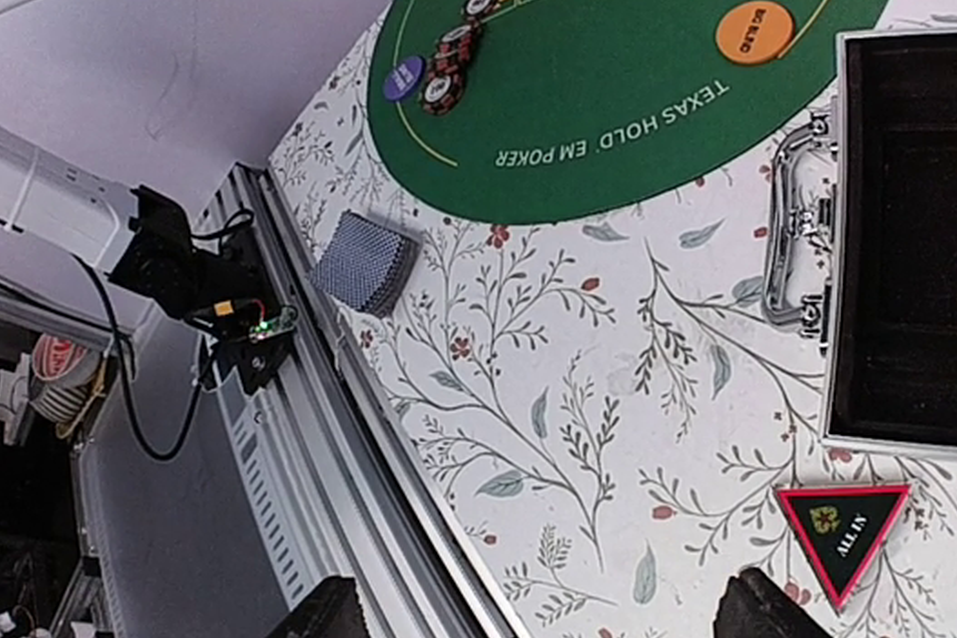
Prompt: Should the end effector go left or right so it's aligned with the red-and-black striped poker chip located at column 443, row 91?
Response: I'm going with left.

Prompt: Suppose you drive the end effector forward by 80 centimetres. Would you still come up short of the red-and-black striped poker chip located at column 443, row 91? Return a boolean.
Response: False

